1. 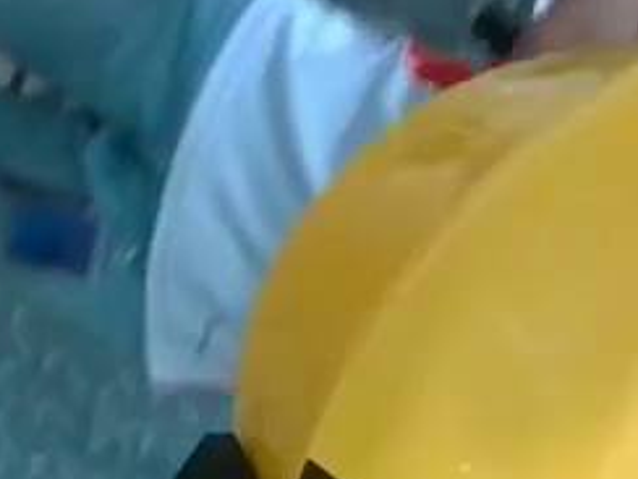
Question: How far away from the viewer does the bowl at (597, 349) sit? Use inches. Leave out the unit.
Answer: 6.0

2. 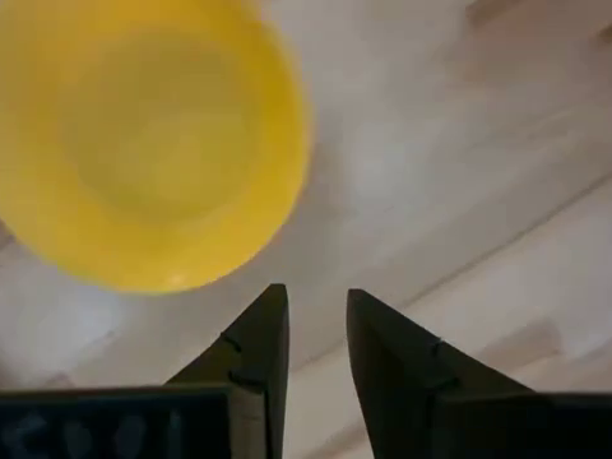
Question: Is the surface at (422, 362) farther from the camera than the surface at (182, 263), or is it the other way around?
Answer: surface at (182, 263)

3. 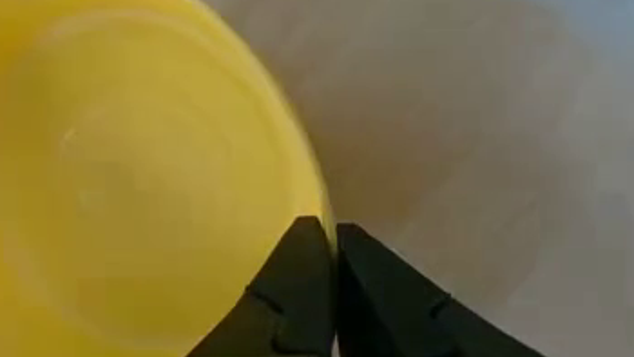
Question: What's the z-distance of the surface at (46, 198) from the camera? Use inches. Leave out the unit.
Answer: 6.0

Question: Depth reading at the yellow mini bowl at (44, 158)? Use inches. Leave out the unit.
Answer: 5.9

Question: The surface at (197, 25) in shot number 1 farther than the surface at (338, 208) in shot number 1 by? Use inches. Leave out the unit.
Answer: 26.9

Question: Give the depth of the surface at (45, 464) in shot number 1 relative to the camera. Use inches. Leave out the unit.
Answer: 83.6

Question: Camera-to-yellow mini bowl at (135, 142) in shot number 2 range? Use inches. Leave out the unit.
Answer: 6.9

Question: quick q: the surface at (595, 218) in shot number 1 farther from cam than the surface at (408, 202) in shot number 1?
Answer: yep

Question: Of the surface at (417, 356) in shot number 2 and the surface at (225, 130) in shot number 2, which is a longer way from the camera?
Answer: surface at (225, 130) in shot number 2

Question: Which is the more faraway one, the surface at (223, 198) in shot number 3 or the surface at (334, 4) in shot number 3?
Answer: surface at (334, 4) in shot number 3

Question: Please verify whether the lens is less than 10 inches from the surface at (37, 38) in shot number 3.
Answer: yep

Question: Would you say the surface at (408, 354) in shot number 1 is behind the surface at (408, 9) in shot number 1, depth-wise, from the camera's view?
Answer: nope

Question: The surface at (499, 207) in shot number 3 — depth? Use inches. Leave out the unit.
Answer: 10.9

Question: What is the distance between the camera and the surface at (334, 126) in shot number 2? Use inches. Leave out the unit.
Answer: 7.8

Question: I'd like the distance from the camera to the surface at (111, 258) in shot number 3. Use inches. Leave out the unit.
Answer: 5.9

